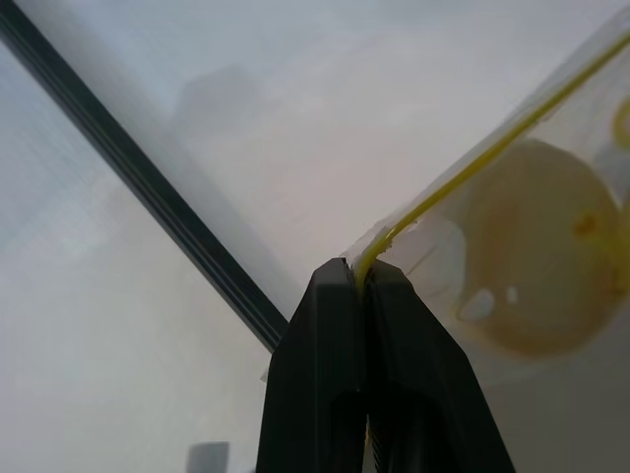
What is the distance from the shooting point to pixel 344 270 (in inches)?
3.37

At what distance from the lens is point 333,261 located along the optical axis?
93mm

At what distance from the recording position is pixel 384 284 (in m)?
0.078

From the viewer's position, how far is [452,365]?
0.065m

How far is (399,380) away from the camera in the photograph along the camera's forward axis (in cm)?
6.1

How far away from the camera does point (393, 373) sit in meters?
0.062

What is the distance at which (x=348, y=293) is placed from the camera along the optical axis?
7.6 centimetres

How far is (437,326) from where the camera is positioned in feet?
0.233
